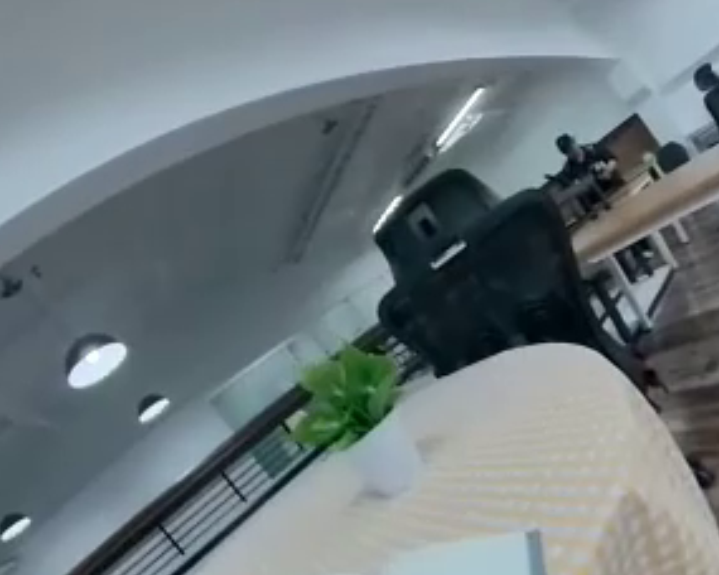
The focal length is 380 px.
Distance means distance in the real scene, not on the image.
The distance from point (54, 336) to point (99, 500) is 2.5 m.
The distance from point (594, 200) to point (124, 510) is 6.6 m.
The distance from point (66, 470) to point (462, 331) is 5.8 m.
